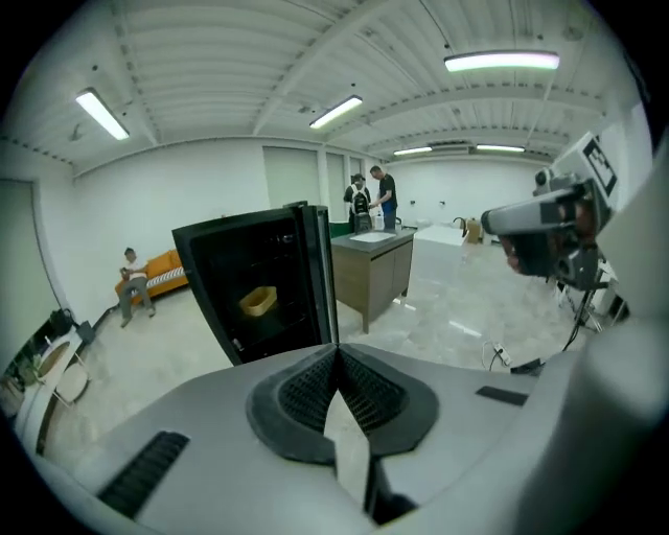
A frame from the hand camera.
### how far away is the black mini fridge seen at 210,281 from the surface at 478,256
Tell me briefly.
Best guess: 432cm.

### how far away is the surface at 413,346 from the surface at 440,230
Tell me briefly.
Best guess: 227cm.

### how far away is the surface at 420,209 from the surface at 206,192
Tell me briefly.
Best guess: 615cm.

